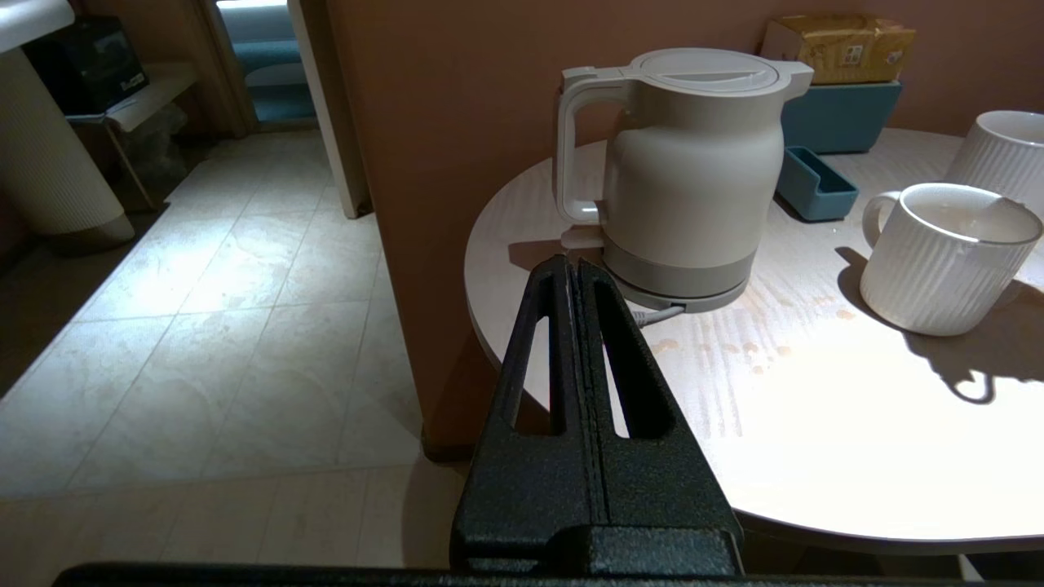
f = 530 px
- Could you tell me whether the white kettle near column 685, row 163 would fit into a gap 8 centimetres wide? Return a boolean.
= False
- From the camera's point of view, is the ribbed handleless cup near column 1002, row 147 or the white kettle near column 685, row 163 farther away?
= ribbed handleless cup
